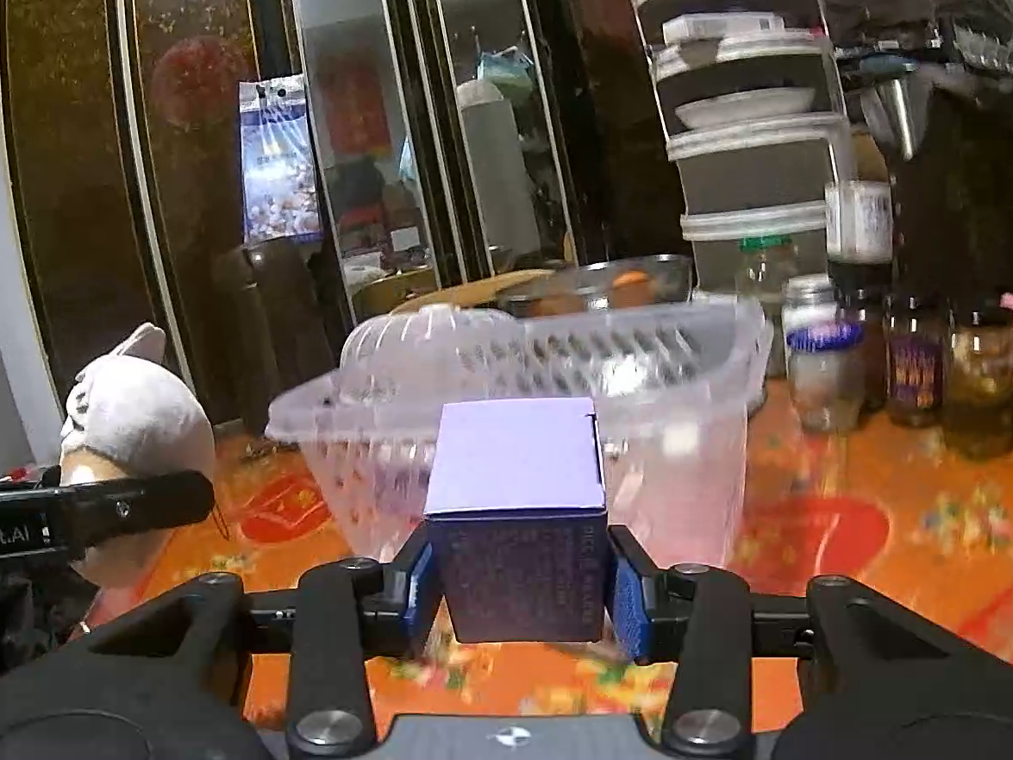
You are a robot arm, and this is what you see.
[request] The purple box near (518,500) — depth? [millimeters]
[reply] About 117 mm.
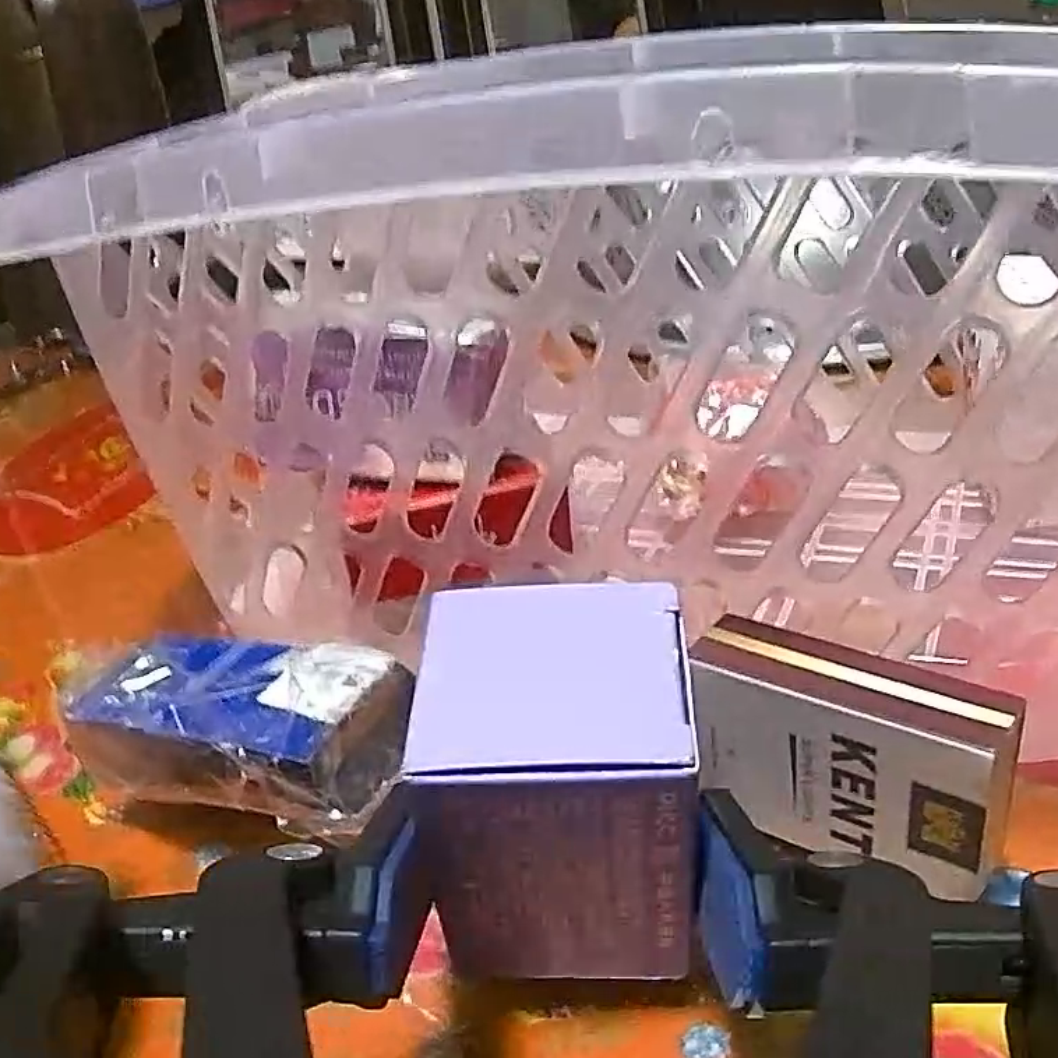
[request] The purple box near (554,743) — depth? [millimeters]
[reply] About 118 mm.
